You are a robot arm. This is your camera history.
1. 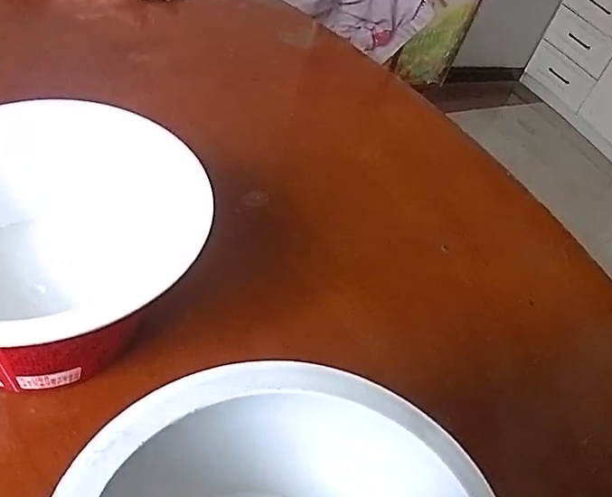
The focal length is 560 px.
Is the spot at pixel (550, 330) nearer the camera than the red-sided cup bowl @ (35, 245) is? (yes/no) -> No.
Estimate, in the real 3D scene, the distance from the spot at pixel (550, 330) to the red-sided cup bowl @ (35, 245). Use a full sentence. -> The red-sided cup bowl @ (35, 245) lies at a distance from the spot at pixel (550, 330) of about 23.7 cm.
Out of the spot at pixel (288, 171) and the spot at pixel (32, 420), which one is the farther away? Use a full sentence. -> Of the two, the spot at pixel (288, 171) and the spot at pixel (32, 420), the farther is the spot at pixel (288, 171).
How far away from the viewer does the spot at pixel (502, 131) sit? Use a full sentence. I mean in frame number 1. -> The spot at pixel (502, 131) sits 237.2 cm from the camera.
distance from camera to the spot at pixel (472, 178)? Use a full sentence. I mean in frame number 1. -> The estimated depth of the spot at pixel (472, 178) from the camera is 33.5 cm.
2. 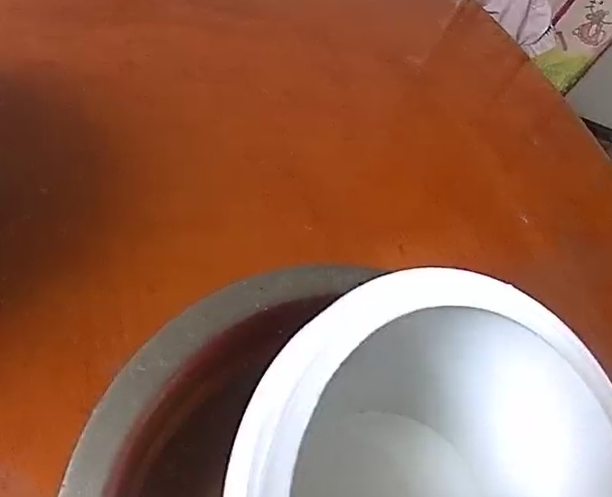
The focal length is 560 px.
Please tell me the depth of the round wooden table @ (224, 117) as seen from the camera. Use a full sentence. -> The z-distance from the camera to the round wooden table @ (224, 117) is 22.4 cm.
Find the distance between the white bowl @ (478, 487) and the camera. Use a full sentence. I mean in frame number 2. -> The camera sees the white bowl @ (478, 487) at a depth of 13.5 cm.
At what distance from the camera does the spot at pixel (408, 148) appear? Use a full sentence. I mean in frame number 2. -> Judging by eye, the spot at pixel (408, 148) is 26.7 cm from the camera.
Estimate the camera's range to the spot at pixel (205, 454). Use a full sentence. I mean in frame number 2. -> The photo places the spot at pixel (205, 454) at a depth of 10.0 cm.
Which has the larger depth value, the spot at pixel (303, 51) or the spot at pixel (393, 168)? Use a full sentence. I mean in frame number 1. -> Of the spot at pixel (303, 51) and the spot at pixel (393, 168), the more remote from the camera is the spot at pixel (303, 51).
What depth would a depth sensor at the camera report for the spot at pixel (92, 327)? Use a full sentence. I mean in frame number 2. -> The estimated depth of the spot at pixel (92, 327) from the camera is 14.5 cm.
